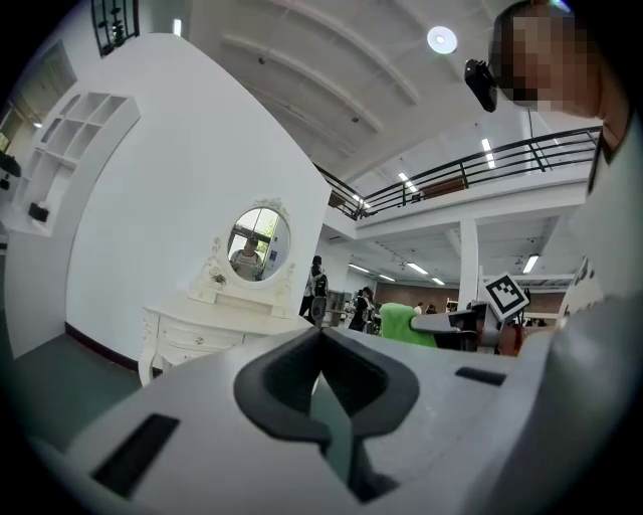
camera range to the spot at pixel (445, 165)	247cm
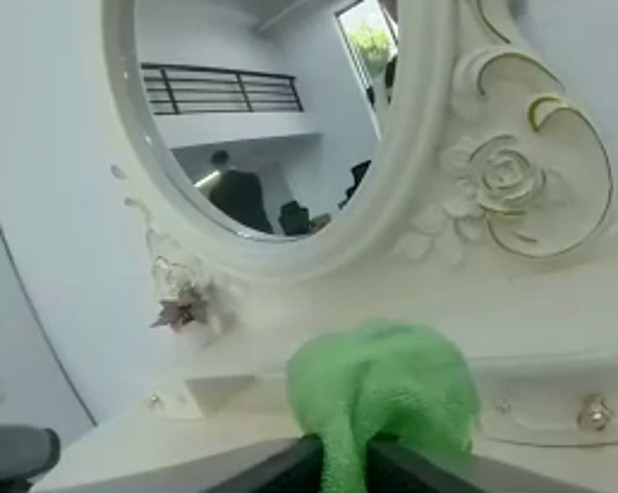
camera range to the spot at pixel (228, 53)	45cm
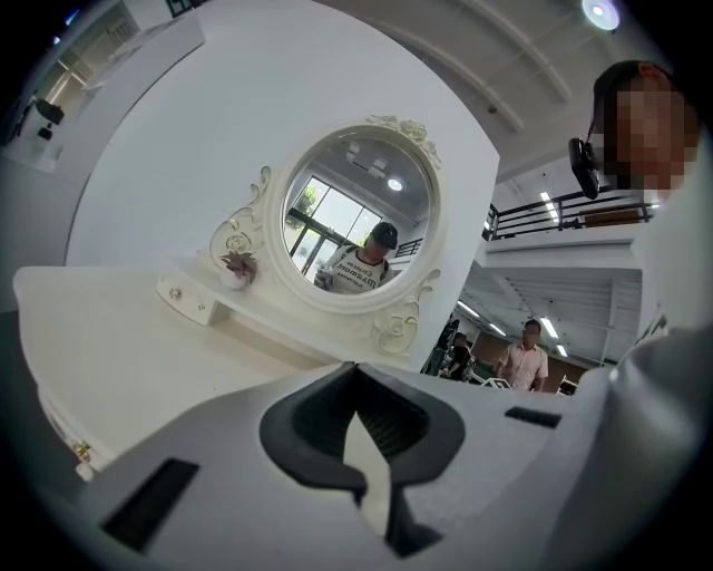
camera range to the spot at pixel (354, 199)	49cm
